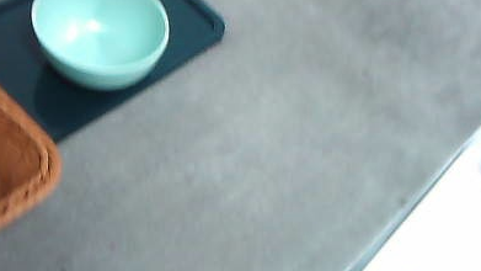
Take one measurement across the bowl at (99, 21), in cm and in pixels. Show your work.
Actual span ≈ 11.8 cm
Edges: (35, 29), (167, 29)
Span in the image = 167 - 35 = 132 px
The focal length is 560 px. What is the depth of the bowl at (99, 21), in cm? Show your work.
Distance = focal length · actual span / span in the image = 560 · 11.8 / 132 = 50.1 cm
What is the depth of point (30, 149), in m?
0.412
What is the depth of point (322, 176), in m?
0.529
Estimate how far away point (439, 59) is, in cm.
65.1
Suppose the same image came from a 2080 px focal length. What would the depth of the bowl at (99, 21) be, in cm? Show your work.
Distance = focal length · actual span / span in the image = 2080 · 11.8 / 132 = 185.9 cm
